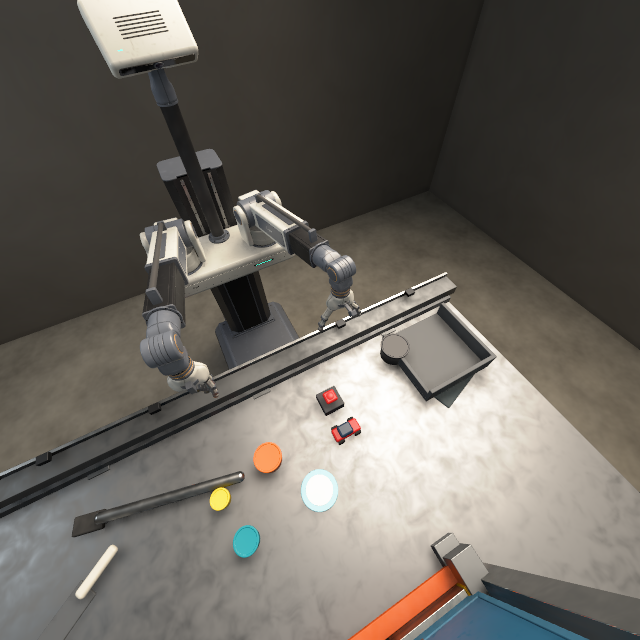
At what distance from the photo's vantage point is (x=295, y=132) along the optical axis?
2096mm

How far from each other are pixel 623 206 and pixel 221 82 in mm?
2520

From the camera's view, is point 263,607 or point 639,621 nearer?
point 639,621

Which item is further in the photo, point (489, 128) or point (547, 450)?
point (489, 128)

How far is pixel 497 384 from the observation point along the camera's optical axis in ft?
3.803

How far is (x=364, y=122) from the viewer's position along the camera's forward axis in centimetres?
228.3

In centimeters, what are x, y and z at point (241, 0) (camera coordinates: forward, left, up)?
(149.8, 39.7, 161.6)

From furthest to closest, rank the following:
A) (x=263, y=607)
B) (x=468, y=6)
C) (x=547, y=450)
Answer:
(x=468, y=6), (x=547, y=450), (x=263, y=607)

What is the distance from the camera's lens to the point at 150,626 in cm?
80.0

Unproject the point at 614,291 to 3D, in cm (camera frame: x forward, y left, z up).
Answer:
(203.5, -202.4, 19.6)

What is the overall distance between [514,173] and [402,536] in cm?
262.8

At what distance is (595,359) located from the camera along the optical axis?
2.008 m

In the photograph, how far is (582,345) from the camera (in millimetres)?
2072

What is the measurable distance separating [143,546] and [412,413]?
3.172 ft

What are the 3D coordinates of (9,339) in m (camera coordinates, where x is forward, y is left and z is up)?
(2.224, 2.332, -0.146)

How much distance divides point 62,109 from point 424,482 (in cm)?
233.6

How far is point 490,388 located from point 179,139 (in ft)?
4.585

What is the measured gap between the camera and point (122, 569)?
87.1 centimetres

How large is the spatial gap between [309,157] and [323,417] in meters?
2.001

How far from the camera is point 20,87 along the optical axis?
1.370 m

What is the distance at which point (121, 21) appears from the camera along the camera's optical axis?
2.257 ft

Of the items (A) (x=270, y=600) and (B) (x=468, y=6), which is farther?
(B) (x=468, y=6)

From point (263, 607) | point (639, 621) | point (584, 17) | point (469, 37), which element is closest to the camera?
point (639, 621)
